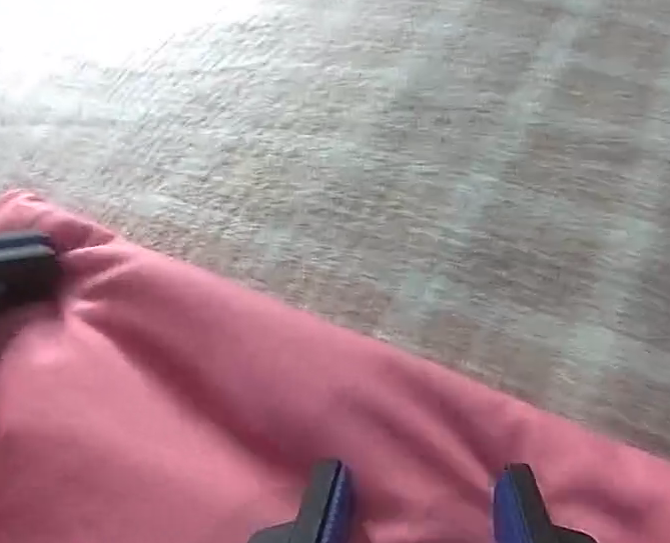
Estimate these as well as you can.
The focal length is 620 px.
**Question:** What's the depth of the spot at pixel (472, 176) in this frame, in centimeters? Digits only.
**Answer:** 20.1

**Question:** The spot at pixel (500, 312) — depth, in centimeters? Digits only.
**Answer:** 16.9

**Question:** Where in the image do you see a pink garment, and how far from the camera (in centimeters)?
**Answer:** (168, 442), 15.3 cm

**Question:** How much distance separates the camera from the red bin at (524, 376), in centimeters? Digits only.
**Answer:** not in view

